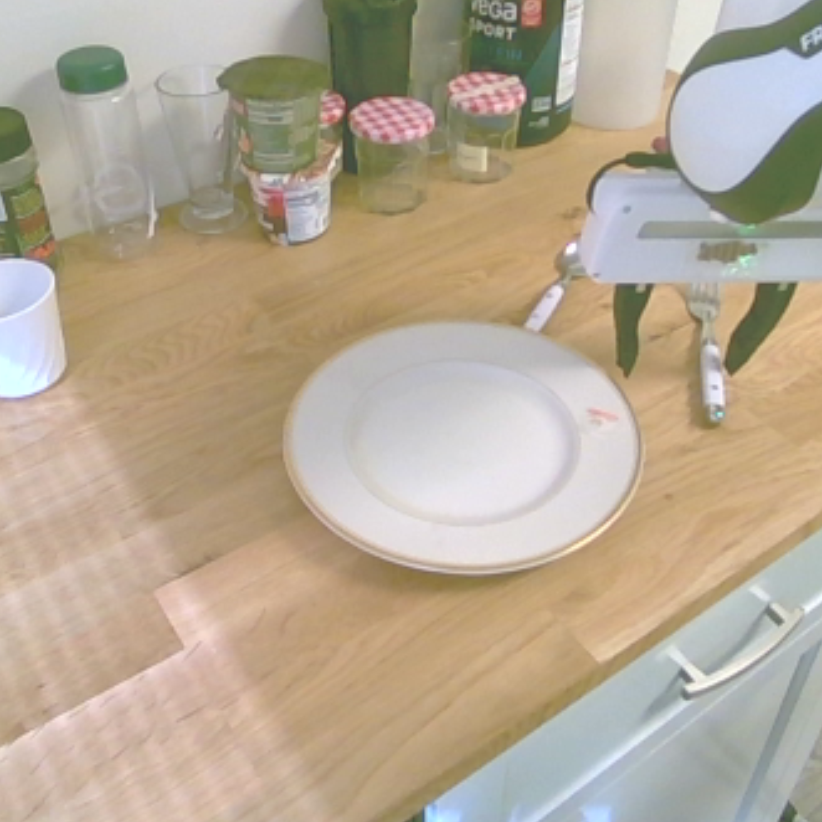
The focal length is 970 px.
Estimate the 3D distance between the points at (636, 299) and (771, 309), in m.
0.10
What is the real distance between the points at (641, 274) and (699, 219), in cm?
5.4
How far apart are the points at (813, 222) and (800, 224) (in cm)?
0.8
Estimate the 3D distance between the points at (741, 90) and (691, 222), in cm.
19.8
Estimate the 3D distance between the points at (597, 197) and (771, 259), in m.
0.14
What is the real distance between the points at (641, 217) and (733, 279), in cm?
9.3
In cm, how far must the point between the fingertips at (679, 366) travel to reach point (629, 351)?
5.5
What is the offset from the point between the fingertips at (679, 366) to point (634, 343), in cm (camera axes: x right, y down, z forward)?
-4.4, -1.9, -3.2
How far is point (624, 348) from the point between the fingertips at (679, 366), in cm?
6.0
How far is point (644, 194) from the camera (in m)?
0.64
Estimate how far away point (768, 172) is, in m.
0.47
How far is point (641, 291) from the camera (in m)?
0.70
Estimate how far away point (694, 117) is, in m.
0.50
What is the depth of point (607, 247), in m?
0.67
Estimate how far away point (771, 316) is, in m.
0.72
